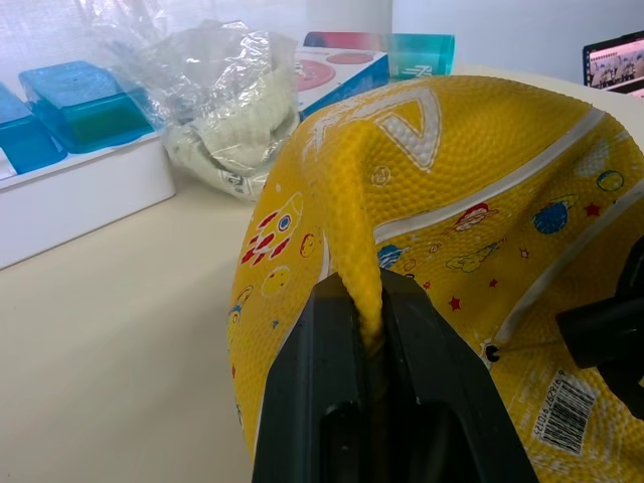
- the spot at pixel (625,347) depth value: 4 inches
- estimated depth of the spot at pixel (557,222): 6 inches
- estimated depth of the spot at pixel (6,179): 11 inches
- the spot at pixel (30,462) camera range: 7 inches
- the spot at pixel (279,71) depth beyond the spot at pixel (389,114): 10 inches
